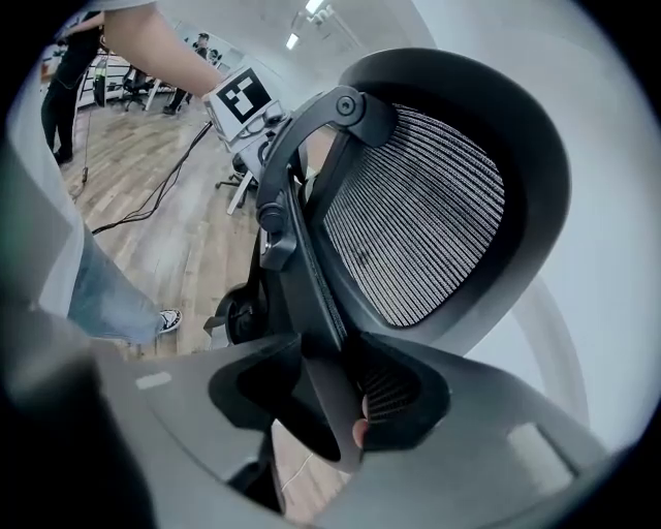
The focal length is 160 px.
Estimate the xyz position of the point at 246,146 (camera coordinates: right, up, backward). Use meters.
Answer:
(-0.120, 0.164, -0.176)

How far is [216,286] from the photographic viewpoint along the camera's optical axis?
96.3cm

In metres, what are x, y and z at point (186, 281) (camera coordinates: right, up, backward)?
(-0.968, -0.138, -0.822)

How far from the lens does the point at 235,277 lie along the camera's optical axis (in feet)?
3.657

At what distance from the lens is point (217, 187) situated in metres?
1.552

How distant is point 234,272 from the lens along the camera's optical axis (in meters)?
1.138

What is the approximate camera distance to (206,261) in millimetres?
1004

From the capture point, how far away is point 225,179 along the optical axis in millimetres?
1747

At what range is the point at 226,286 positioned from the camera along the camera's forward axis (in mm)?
1020

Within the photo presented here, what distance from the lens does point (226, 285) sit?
1.025 m

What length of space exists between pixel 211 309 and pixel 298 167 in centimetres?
105.4

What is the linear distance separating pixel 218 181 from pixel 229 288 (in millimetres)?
1543

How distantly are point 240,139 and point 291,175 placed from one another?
10.7 centimetres

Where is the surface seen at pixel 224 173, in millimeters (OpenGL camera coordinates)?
(-1520, 1262, -1808)

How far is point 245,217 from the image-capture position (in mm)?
1598
